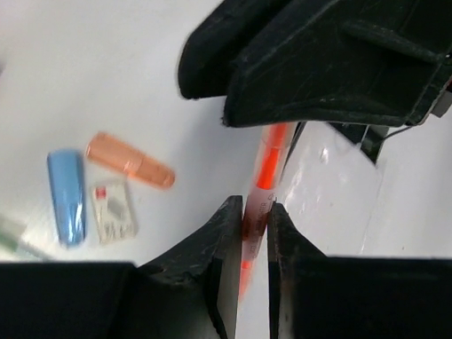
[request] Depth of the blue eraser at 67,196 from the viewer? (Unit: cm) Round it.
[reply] ~31 cm
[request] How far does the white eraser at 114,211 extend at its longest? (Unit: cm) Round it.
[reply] ~6 cm
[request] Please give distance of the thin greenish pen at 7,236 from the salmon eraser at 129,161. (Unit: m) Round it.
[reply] ~0.12 m
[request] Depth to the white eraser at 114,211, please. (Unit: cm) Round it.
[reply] ~32 cm
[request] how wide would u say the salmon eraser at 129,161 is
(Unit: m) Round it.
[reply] ~0.03 m
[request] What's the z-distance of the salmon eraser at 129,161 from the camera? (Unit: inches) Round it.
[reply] ~13 in
